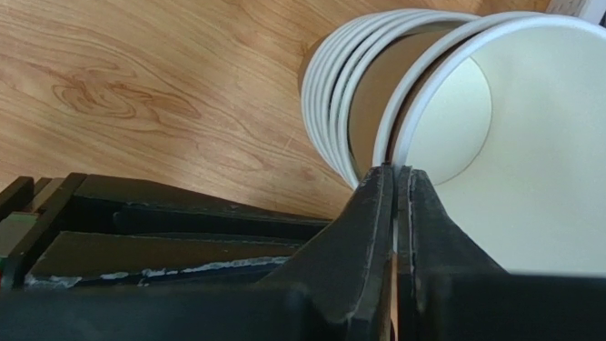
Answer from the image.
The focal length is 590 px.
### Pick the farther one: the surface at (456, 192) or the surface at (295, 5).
surface at (295, 5)

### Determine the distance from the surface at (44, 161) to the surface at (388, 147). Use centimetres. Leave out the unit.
27.6

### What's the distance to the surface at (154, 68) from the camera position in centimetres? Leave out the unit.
36.6

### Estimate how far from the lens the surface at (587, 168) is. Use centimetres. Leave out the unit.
18.1

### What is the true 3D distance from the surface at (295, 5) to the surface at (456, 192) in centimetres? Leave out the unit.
20.0

